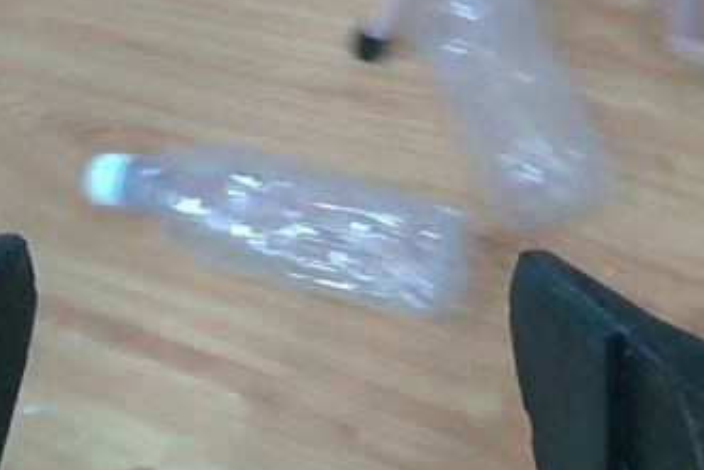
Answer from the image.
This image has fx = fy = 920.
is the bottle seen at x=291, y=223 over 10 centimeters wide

nope

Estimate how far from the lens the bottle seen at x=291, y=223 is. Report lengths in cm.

approx. 44.7 centimeters

